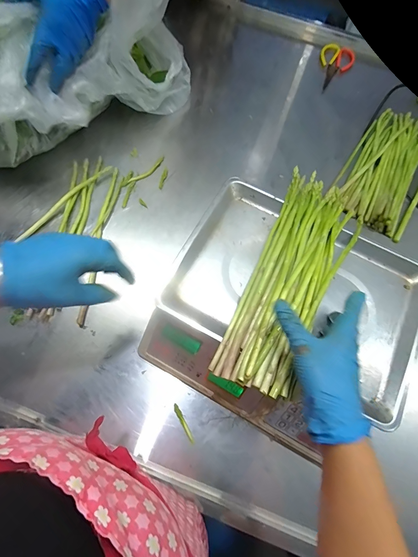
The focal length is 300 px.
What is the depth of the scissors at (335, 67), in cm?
74.5
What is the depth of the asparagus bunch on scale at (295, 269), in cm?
39.5
